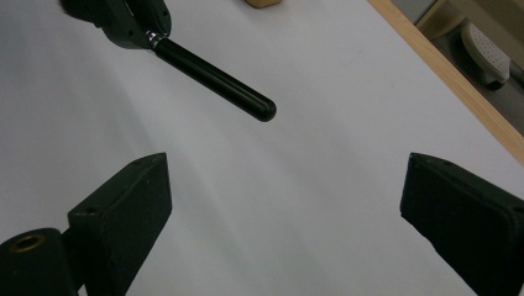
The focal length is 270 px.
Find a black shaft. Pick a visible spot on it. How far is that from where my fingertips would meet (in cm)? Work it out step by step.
Where the fingertips would meet: pixel (282, 163), depth ~ 11.2 cm
Black shaft: pixel (231, 89), depth ~ 13.4 cm
Forward = object depth - fingertip depth = 13.4 - 11.2 = 2.2 cm
Right of the fingertips ~ -2.4 cm
Down from the fingertips ~ -3.6 cm
Straight-line distance = sqrt(forward**2 + right**2 + down**2) = sqrt(2.2**2 + (-2.4)**2 + (-3.6)**2) = 4.9 cm
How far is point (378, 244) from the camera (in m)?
0.236
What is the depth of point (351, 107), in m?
0.305
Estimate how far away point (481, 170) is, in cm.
31.5
